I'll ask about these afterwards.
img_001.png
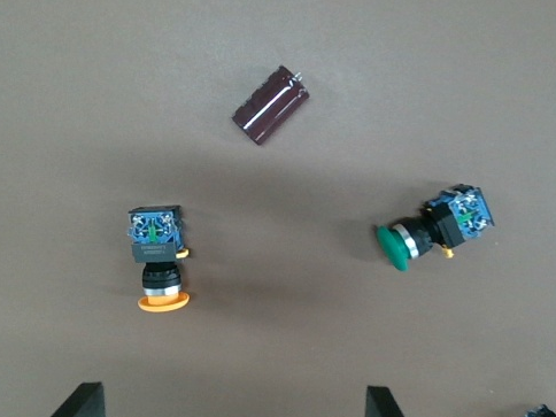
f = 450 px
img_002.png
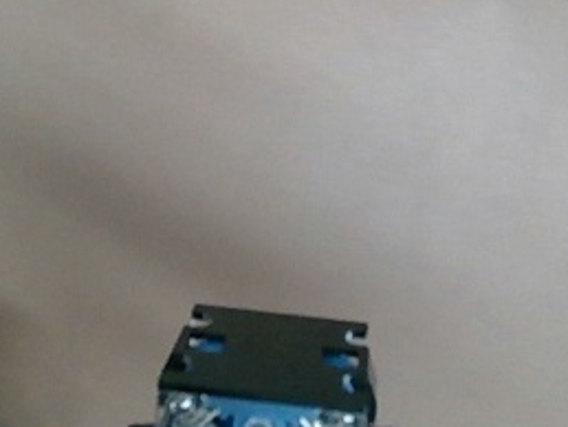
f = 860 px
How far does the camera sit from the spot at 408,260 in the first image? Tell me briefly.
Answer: Depth: 36 cm.
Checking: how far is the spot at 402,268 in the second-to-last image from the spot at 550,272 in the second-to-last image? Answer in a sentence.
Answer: It's about 14 cm.
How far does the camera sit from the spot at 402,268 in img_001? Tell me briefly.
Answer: Close to 33 cm.
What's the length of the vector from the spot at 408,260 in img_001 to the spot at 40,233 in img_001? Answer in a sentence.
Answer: My estimate is 30 cm.
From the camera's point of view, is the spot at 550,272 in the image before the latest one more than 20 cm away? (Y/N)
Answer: Y
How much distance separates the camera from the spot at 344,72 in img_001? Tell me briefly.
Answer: 33 cm.
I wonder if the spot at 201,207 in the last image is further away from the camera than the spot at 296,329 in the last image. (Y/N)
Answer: Y
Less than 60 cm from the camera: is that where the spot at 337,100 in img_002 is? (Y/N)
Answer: Y
